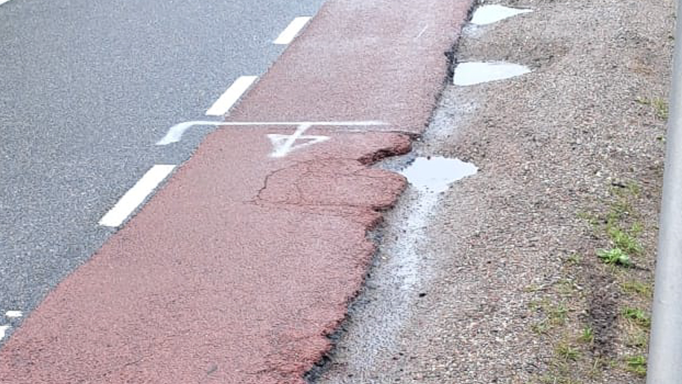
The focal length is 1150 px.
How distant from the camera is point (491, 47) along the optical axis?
31.1 feet

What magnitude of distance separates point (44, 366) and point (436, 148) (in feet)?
10.7

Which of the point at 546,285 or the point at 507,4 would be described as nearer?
the point at 546,285

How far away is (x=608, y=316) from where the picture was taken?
492cm

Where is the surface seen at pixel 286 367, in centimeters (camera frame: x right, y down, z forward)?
(-22, 72, 469)

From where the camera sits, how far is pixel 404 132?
7520 mm

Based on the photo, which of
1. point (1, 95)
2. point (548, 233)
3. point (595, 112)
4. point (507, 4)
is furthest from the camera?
point (507, 4)

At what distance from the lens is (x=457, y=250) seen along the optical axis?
5729 mm

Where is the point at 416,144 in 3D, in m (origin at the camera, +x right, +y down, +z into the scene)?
(0.48, -0.30, 7.34)

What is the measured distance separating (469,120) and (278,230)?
85.5 inches

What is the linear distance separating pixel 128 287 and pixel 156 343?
0.64 m

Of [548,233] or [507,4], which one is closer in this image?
[548,233]

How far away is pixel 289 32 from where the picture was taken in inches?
412

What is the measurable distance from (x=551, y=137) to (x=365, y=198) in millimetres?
1341

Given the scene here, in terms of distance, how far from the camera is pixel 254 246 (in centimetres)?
586

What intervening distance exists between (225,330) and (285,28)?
5.97 metres

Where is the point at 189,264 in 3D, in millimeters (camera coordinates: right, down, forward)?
(-747, 358, 5688)

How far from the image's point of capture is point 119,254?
5857 mm

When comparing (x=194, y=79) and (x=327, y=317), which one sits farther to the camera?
(x=194, y=79)

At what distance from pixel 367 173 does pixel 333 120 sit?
3.44 ft

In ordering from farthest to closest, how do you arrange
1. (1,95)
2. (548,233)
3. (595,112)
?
(1,95) > (595,112) > (548,233)

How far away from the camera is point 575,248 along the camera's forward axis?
5458 millimetres

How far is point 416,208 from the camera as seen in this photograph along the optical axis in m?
6.36
